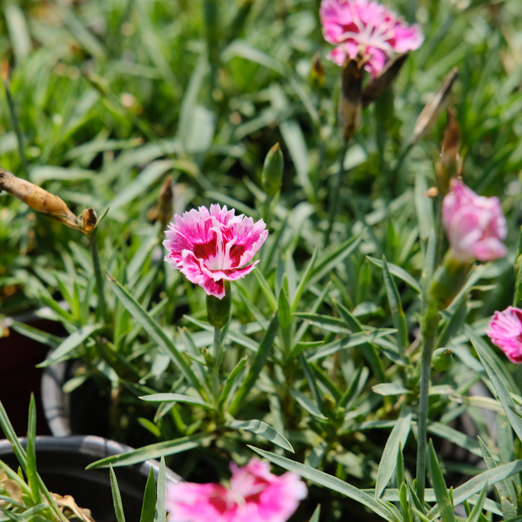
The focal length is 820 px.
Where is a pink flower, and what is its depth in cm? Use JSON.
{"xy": [213, 246], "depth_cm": 24.8}
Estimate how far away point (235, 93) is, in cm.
44.7
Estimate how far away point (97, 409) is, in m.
0.33
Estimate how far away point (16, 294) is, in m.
0.37
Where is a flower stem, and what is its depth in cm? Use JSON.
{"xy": [335, 194], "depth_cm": 31.3}
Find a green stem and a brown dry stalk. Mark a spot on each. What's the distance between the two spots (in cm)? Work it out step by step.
Green stem: at (423, 394), depth ≈ 24.5 cm
Brown dry stalk: at (39, 199), depth ≈ 26.1 cm
Difference across the image ≈ 13.1 cm
Depth difference = 26.1 − 24.5 = 1.6 cm
Straight-line distance = √(difference across the image² + depth difference²) = √(13.1² + 1.6²) = 13.2 cm
